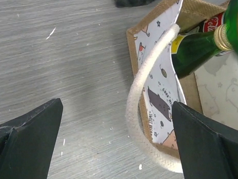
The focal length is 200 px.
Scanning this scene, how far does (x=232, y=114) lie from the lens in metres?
0.329

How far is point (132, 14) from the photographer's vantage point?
36.9cm

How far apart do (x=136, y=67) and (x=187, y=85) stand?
0.114 metres

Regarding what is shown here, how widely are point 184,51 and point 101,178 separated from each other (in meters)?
0.236

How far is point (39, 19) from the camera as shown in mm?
317

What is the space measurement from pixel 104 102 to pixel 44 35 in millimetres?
145

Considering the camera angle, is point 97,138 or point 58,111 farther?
point 97,138

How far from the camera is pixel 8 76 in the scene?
0.299 metres

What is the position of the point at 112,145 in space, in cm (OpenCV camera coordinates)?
(-1.1, 9.4, 34.1)

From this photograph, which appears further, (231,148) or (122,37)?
(122,37)

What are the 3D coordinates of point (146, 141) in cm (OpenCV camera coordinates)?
(2.1, 3.9, 15.2)

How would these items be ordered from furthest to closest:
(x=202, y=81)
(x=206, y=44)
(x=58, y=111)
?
(x=202, y=81) > (x=206, y=44) > (x=58, y=111)

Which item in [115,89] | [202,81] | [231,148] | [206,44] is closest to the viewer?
[231,148]

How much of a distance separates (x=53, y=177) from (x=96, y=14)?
0.274 meters

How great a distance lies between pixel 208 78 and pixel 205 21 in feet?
0.435

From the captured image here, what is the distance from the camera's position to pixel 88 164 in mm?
326

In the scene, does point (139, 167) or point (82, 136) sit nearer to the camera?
point (82, 136)

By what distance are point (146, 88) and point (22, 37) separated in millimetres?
212

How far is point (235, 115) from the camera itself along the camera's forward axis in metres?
0.323

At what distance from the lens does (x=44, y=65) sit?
31.5 cm

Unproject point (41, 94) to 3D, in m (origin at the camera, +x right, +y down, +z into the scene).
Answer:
(-0.120, 0.008, 0.311)

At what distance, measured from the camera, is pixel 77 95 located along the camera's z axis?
32.8 cm

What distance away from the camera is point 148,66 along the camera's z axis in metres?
0.167
